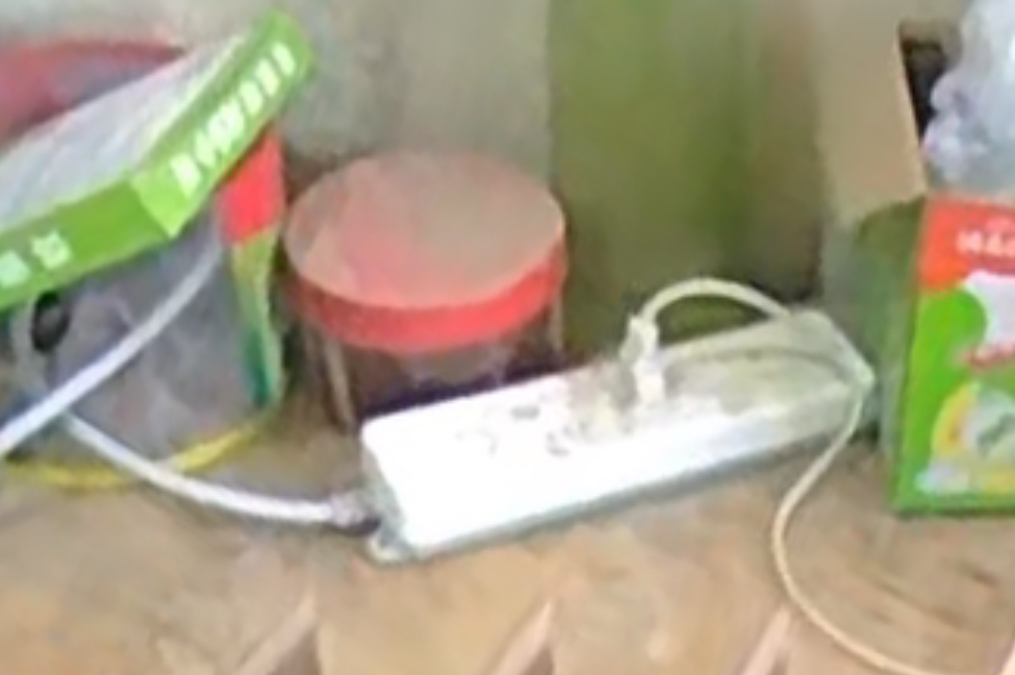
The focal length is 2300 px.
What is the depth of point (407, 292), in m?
0.873
